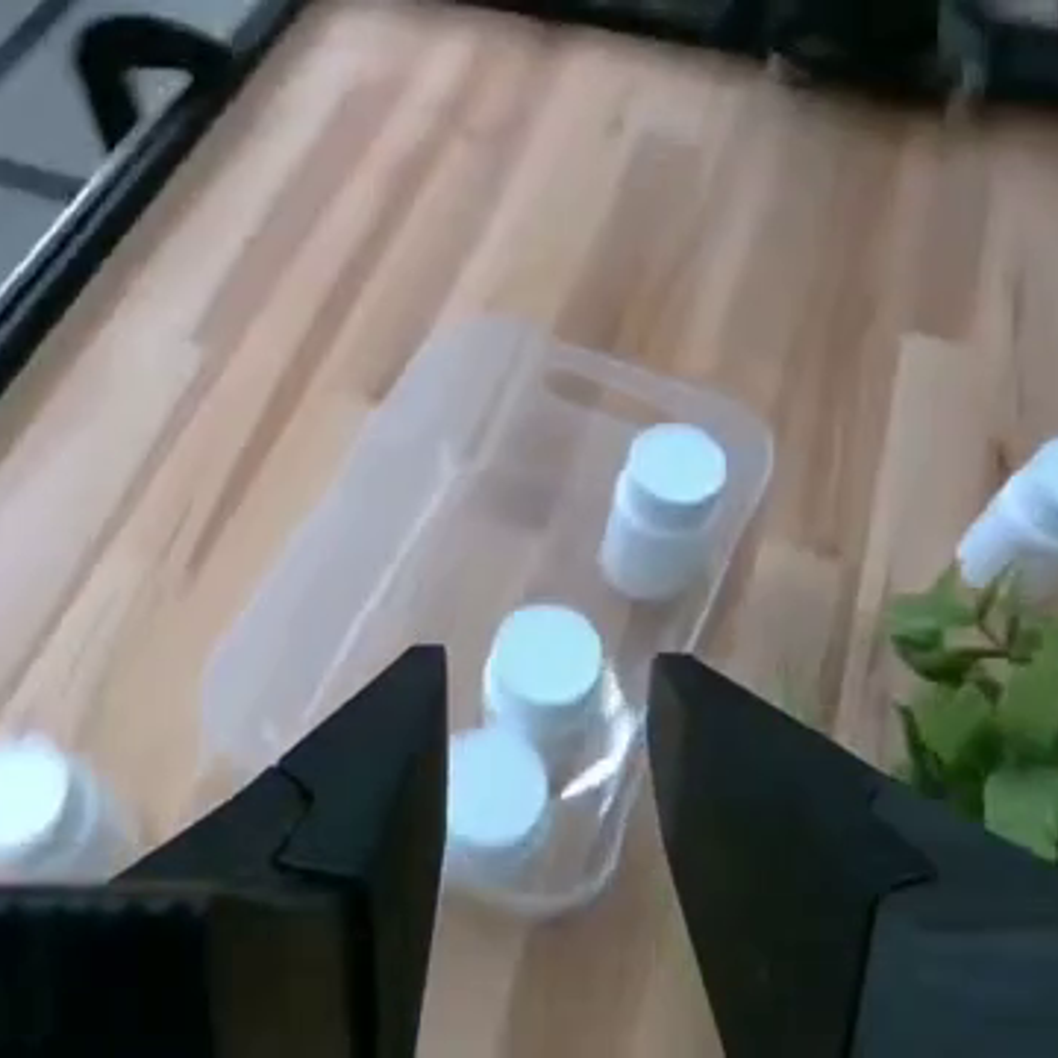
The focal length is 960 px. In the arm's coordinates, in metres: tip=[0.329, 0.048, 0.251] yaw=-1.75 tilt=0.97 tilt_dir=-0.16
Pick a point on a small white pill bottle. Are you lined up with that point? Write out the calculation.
Small white pill bottle: pixel (39, 821)
Where the gripper would land if lowered vertically: (527, 1038)
Error right in the image ≈ -0.146 m
Error up in the image ≈ 0.049 m
Image right, in the arm's axes = (cos(yaw), sin(yaw)) = (cos(-1.75), sin(-1.75)) = (-0.178, -0.984)
Image up, in the arm's axes = (-sin(yaw), cos(yaw)) = (0.984, -0.178)
Move = error right × image right + error up × image up = -0.146 × (-0.178, -0.984) + 0.049 × (0.984, -0.178) = (0.074, 0.135) m
Target = tip + move = (0.329, 0.048) + (0.074, 0.135) = (0.403, 0.183) m
Length of the move = √(0.074² + 0.135²) = 0.154 m
Lined up (within 0.02 m)? 0.154 ≥ 0.02, so no
